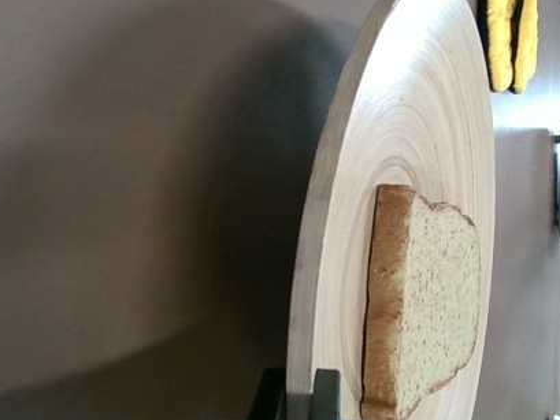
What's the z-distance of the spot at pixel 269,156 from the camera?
10.3 in.
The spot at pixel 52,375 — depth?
6.8 in.
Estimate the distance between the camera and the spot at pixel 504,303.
27.9 in.
